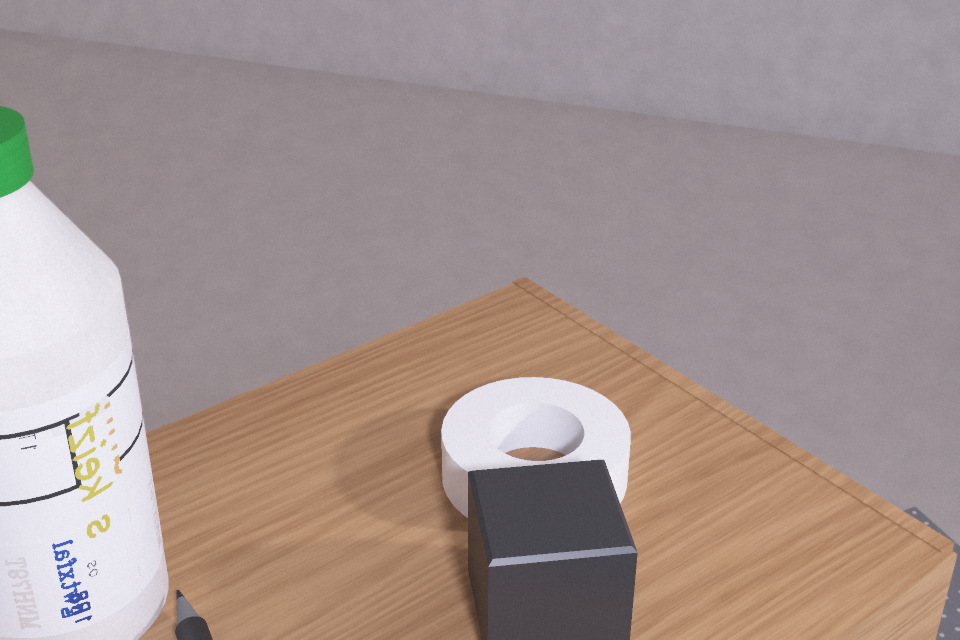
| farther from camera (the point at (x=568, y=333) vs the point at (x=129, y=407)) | The point at (x=568, y=333) |
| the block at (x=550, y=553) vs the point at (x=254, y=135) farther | The point at (x=254, y=135) |
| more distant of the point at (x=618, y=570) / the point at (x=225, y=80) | The point at (x=225, y=80) |
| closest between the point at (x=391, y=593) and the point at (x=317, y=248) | The point at (x=391, y=593) |
